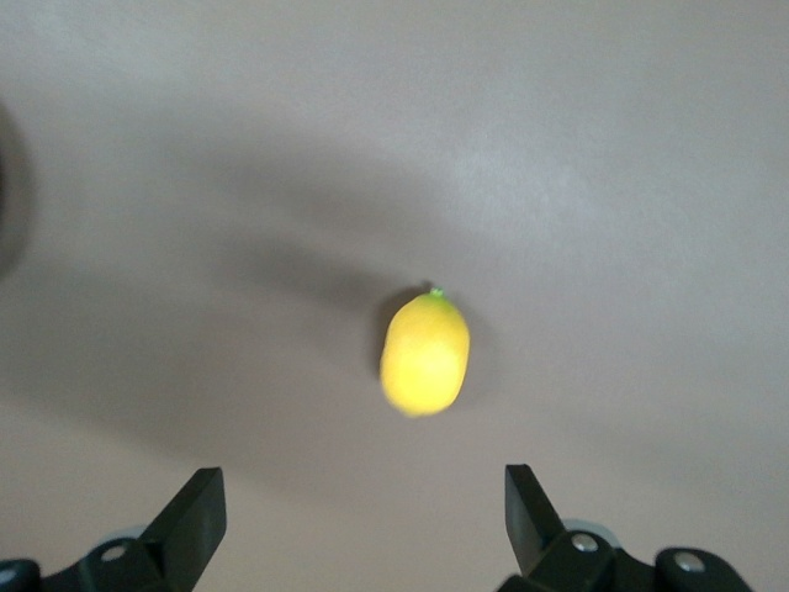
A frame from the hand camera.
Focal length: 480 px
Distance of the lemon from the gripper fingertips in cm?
15.6 cm
